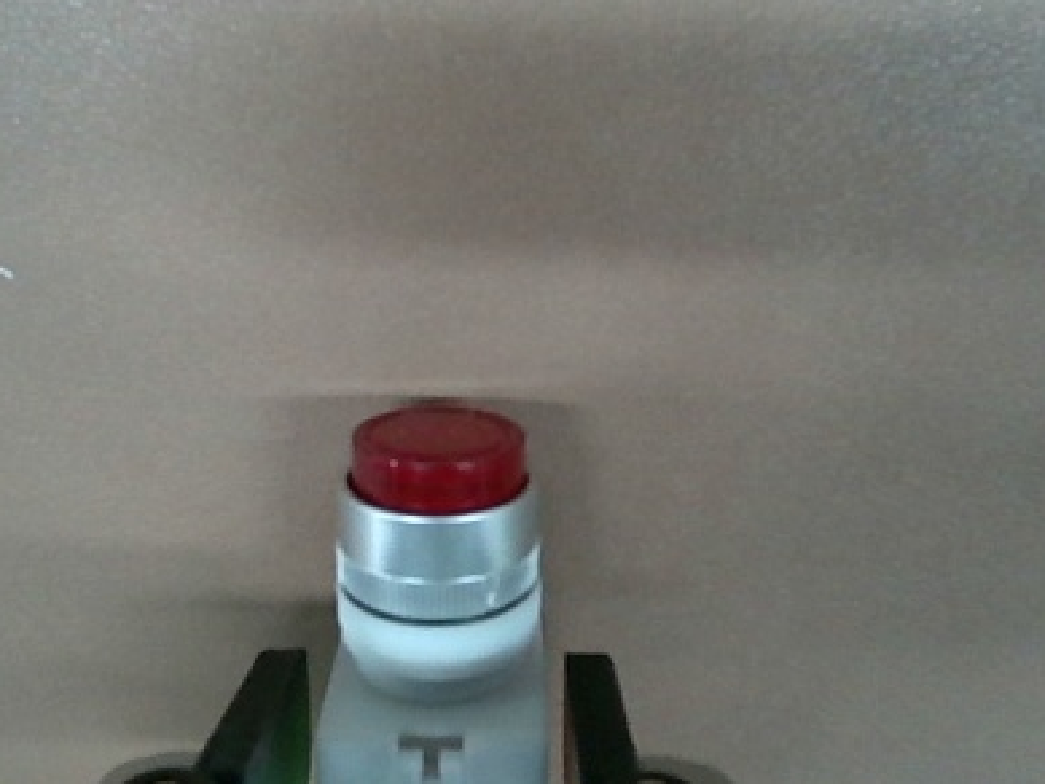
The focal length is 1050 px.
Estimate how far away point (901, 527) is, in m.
0.166
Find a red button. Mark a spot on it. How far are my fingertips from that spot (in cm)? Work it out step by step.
Where the fingertips would meet: pixel (432, 748), depth ≈ 16.4 cm
Red button: pixel (436, 503), depth ≈ 13.3 cm
Ahead = object depth - fingertip depth = 13.3 - 16.4 = -3.1 cm
Right of the fingertips ≈ 0.3 cm
Down from the fingertips ≈ -4.3 cm
Total distance = √(ahead² + right² + down²) = √((-3.1)² + 0.3² + (-4.3)²) = 5.3 cm
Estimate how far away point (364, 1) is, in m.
0.138
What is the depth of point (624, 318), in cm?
15.4
